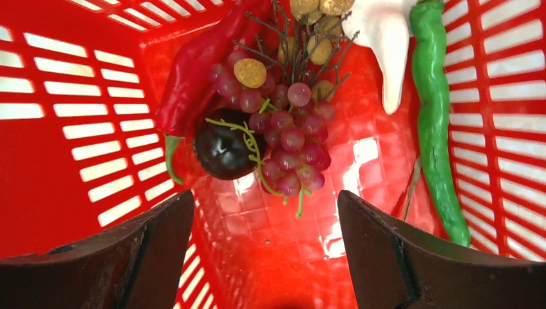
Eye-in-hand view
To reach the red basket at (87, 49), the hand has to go left.
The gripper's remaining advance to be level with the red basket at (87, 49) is 11 centimetres.
